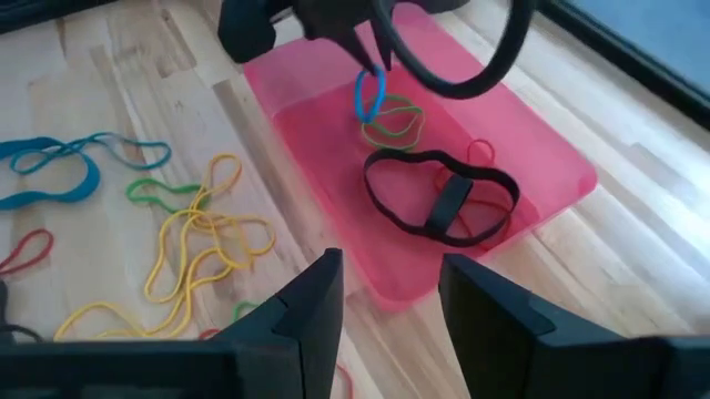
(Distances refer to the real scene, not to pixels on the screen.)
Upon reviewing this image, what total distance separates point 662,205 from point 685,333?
0.111m

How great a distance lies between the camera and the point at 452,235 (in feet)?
0.983

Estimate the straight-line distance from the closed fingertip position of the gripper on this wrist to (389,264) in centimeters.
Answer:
18.4

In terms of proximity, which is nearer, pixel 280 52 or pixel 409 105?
pixel 280 52

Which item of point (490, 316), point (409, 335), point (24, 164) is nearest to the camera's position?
point (490, 316)

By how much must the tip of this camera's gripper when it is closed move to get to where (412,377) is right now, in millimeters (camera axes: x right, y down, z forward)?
(24, 104, 140)

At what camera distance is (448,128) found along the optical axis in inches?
14.13

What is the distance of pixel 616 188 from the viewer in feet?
1.068

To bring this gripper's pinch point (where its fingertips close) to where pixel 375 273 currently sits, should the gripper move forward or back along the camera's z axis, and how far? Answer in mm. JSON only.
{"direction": "forward", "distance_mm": 177}

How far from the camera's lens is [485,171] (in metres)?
0.317

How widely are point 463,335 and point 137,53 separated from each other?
48.3 cm

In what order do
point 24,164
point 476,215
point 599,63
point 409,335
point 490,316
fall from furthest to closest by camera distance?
point 599,63 → point 24,164 → point 476,215 → point 409,335 → point 490,316

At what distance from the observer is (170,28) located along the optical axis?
17.33 inches

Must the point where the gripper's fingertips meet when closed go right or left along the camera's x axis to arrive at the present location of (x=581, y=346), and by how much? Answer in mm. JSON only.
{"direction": "right", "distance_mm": 19}

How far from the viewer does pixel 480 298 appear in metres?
0.077

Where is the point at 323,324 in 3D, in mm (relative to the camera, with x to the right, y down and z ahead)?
(-8, 26, 75)

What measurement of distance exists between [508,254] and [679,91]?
10.95 inches

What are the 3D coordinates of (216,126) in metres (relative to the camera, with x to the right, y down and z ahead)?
(-0.147, -0.074, 0.362)

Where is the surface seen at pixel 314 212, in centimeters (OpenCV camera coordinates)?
(-4.1, 1.0, 31.3)

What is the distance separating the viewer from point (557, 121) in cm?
36.7

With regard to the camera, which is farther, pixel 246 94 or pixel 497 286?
pixel 246 94

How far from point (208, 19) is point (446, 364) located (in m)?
0.470

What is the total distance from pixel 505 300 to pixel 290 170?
0.934ft

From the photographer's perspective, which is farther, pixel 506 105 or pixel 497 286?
pixel 506 105

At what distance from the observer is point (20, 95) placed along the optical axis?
15.09 inches

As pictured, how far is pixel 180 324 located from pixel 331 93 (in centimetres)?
25.8

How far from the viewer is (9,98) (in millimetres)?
381
